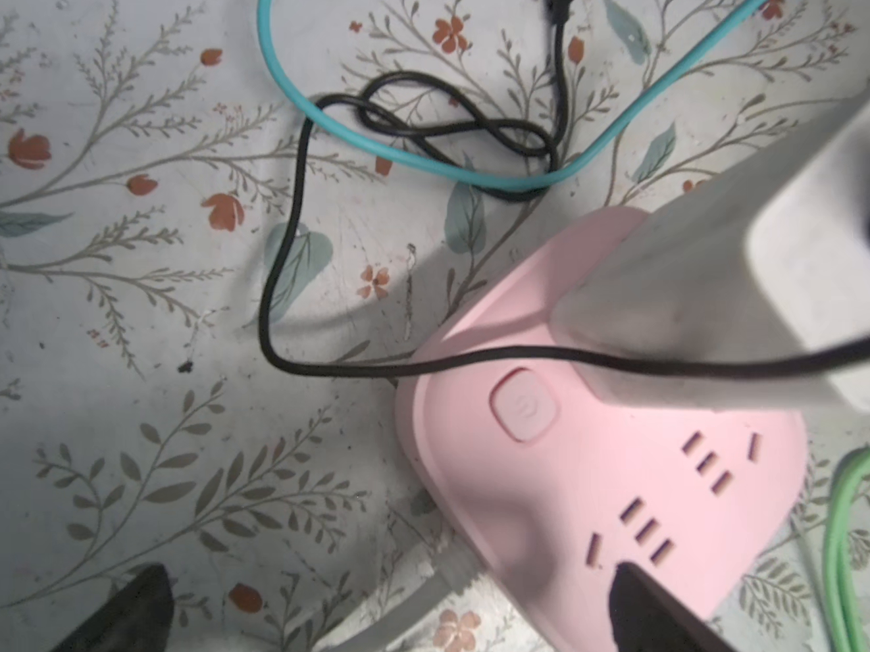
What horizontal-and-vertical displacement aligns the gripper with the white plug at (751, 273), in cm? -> Needs 5.3 cm to the right and 6.7 cm up to point at the white plug at (751, 273).
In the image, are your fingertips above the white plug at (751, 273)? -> No.
